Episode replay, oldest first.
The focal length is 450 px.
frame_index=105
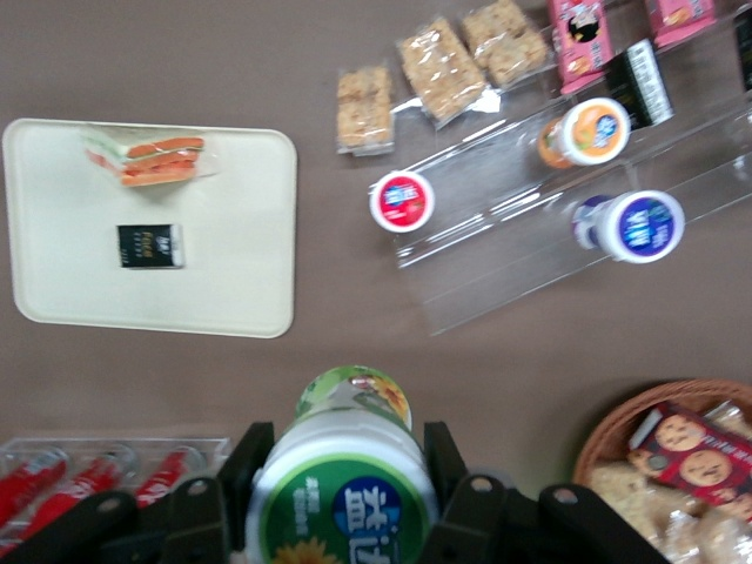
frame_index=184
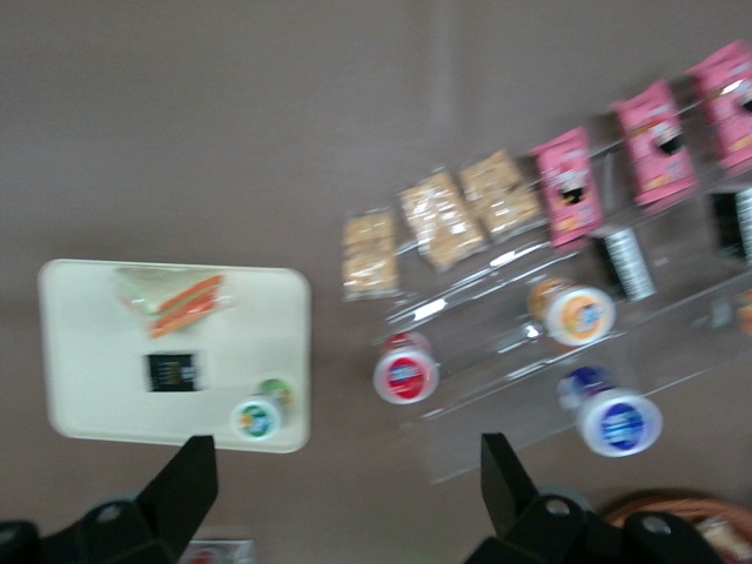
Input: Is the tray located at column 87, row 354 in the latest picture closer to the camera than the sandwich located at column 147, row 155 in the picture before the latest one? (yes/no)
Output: no
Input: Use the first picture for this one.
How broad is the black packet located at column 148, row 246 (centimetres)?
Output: roughly 7.7 cm
